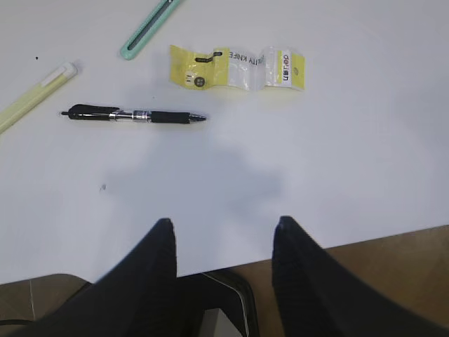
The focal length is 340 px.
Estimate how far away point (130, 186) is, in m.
0.341
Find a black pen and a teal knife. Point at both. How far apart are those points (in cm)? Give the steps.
Black pen: at (80, 111), depth ≈ 34.5 cm
Teal knife: at (163, 10), depth ≈ 35.7 cm
Offset in the image plane ≈ 13.3 cm
Depth offset = 35.7 - 34.5 = 1.2 cm
Distance = √(offset in the image plane² + depth offset²) = √(13.3² + 1.2²) = 13.4 cm
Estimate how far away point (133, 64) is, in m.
0.359
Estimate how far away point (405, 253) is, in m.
1.072
